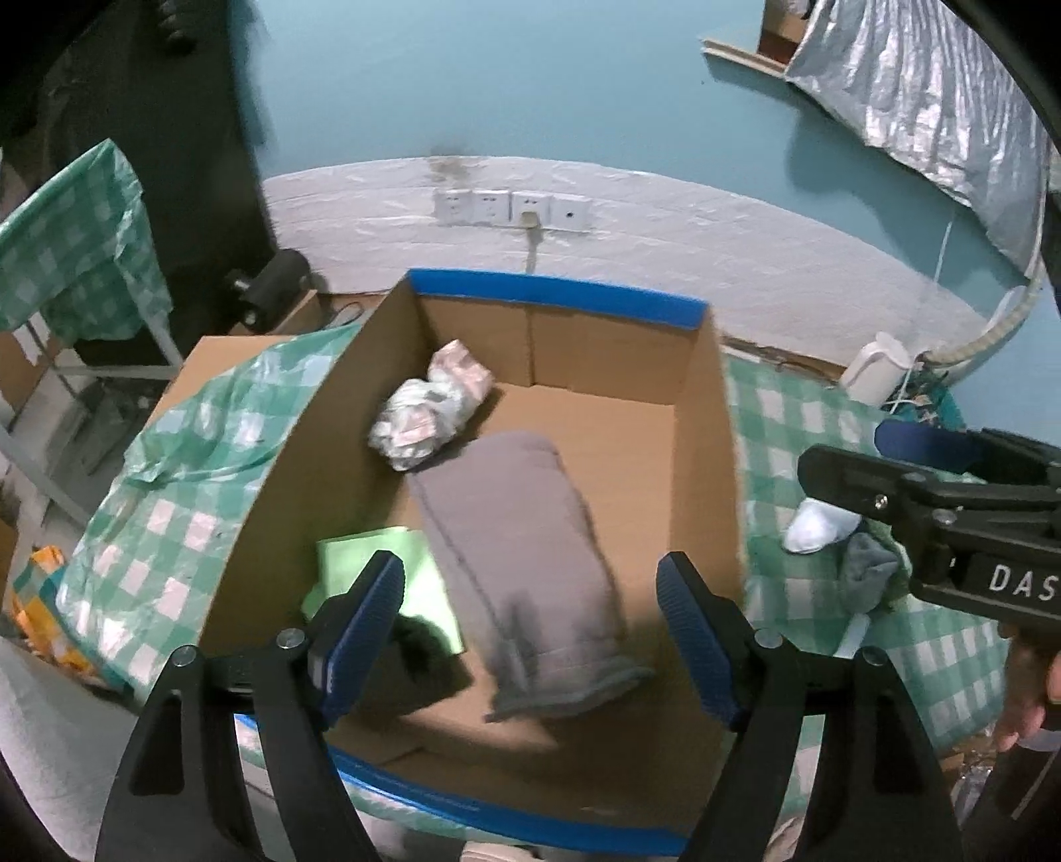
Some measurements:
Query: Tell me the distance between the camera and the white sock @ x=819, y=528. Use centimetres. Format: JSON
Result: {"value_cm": 24.3}
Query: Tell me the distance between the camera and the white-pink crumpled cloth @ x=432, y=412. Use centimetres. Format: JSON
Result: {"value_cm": 27.2}
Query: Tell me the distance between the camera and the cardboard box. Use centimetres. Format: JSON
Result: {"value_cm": 23.5}
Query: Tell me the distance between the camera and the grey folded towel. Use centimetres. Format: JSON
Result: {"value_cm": 22.6}
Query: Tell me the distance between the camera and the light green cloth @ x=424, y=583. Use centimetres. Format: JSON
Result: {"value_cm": 24.9}
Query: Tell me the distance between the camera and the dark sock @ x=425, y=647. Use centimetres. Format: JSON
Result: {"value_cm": 21.7}
